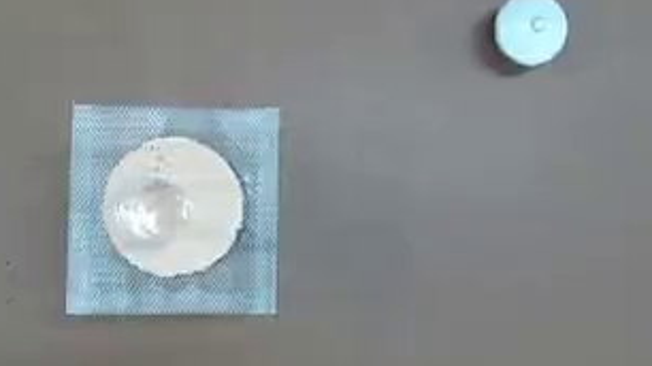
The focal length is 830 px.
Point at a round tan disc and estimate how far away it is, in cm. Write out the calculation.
Position in the image: (173, 194)
Edge pixels: (124, 158), (222, 256)
Size in the image = √((222 - 124)² + (256 - 158)²) = 139 px
True size ≈ 8.3 cm
Depth = focal length · true size / size in the image = 830 · 8.3 / 139 = 49.6 cm
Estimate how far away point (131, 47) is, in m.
0.617
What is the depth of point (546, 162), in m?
0.623
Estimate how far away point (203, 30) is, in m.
0.617
